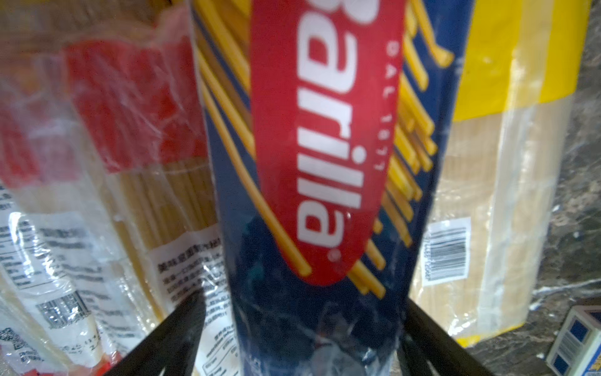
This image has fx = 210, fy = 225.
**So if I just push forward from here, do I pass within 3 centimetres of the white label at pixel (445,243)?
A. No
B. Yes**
A

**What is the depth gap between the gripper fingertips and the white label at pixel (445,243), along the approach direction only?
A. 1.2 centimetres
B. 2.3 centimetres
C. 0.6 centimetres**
B

